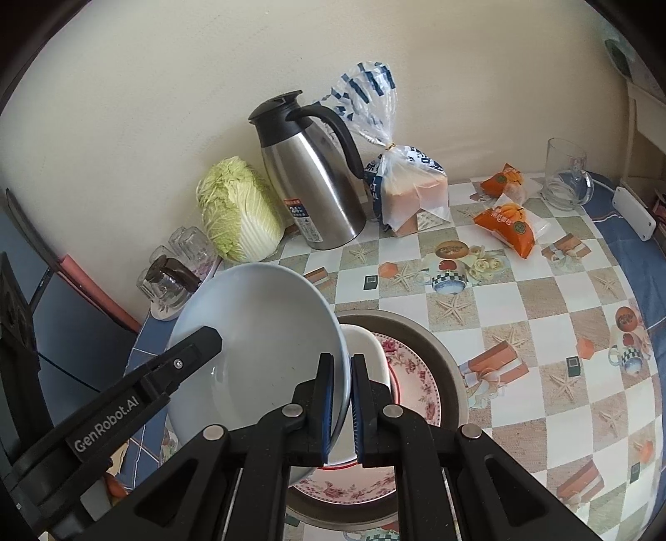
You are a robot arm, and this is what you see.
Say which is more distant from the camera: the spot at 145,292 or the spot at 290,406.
spot at 145,292
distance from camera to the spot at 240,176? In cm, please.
36.5
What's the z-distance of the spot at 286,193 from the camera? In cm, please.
37.7
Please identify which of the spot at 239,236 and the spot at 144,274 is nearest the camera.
spot at 239,236
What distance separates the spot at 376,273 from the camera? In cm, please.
37.9
